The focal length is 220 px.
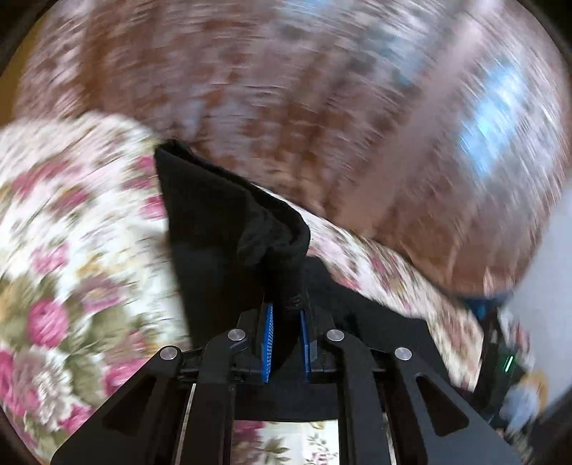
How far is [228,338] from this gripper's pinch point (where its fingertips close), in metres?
0.060

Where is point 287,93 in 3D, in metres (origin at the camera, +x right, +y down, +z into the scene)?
(0.004, -0.302, 0.385)

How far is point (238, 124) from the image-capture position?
0.418 metres

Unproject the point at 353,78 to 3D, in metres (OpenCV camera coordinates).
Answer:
(0.143, -0.343, 0.361)

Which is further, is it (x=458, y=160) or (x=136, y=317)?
(x=458, y=160)

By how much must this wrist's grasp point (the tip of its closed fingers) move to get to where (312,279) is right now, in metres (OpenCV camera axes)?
(0.038, 0.022, 0.180)

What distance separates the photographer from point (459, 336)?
530mm

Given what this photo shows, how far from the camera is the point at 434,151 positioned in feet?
1.501

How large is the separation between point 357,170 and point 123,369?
59.0 cm

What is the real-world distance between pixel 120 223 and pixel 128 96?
1.177ft

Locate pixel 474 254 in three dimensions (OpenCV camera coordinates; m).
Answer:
(0.636, 0.052, 0.540)

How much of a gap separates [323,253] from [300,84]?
0.362 metres

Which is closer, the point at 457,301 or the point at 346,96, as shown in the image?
the point at 346,96

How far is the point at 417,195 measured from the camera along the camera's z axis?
554mm

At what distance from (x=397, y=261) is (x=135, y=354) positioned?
739mm

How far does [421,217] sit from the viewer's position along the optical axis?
61.8 cm

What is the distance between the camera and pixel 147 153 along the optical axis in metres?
0.373

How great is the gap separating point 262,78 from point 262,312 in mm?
438

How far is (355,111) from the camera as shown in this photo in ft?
1.298

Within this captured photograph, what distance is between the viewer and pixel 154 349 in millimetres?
160

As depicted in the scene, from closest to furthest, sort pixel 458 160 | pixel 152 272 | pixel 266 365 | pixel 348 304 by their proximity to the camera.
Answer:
pixel 266 365
pixel 152 272
pixel 348 304
pixel 458 160

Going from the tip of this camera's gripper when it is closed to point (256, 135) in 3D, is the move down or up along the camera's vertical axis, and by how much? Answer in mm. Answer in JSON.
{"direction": "up", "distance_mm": 263}

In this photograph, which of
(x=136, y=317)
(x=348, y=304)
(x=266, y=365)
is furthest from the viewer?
(x=348, y=304)

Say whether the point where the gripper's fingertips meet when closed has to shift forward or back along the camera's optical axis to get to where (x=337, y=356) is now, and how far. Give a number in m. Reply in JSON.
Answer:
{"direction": "back", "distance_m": 0.061}

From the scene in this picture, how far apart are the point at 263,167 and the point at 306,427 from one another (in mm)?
522

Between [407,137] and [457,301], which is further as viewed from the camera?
[457,301]

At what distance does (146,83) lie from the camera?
32.4 cm
